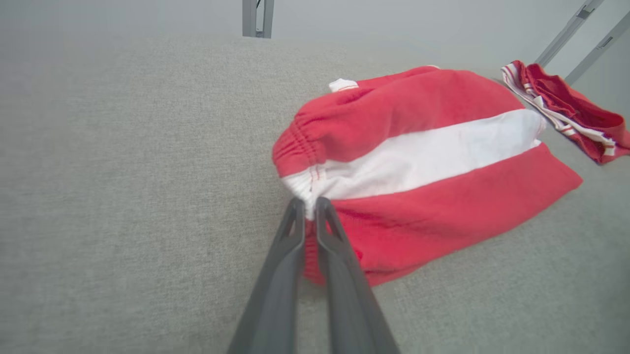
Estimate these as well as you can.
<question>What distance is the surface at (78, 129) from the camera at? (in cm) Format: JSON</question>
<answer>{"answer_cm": 15.5}</answer>
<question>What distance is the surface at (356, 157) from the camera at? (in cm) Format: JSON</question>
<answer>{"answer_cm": 11.5}</answer>
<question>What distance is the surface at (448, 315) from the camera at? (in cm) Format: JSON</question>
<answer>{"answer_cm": 13.7}</answer>
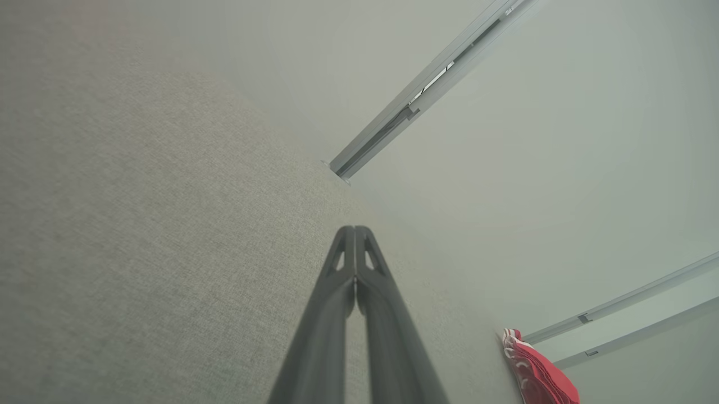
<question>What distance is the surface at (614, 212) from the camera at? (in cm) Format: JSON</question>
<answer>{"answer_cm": 76.0}</answer>
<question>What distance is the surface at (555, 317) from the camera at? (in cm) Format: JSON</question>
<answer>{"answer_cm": 100.8}</answer>
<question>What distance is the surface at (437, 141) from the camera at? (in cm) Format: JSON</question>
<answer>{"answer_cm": 70.0}</answer>
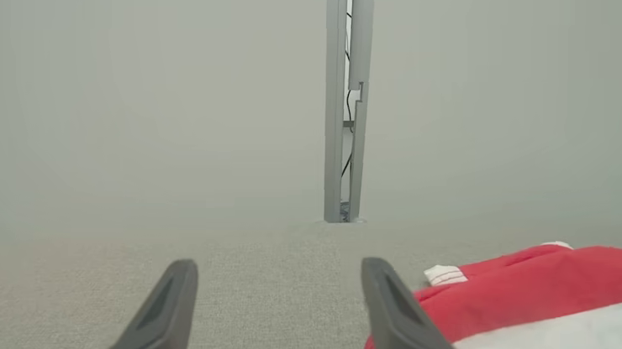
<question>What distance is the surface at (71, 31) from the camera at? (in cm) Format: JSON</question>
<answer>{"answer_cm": 69.9}</answer>
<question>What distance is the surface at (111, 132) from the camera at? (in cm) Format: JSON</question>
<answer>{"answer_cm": 75.0}</answer>
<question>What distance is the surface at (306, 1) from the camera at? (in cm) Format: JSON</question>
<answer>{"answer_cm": 71.0}</answer>
